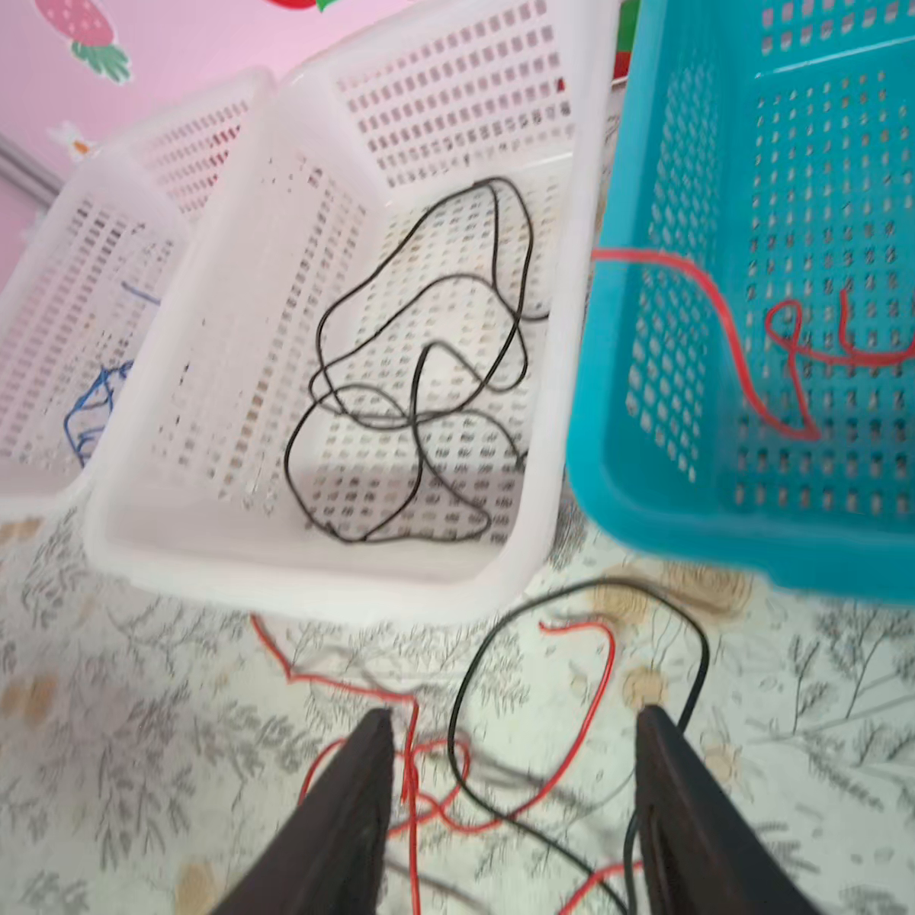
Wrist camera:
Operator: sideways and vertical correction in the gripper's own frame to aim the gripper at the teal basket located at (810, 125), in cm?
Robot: Right by 17.2 cm, up by 11.2 cm
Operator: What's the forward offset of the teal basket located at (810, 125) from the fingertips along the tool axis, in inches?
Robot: Around 11.4 in
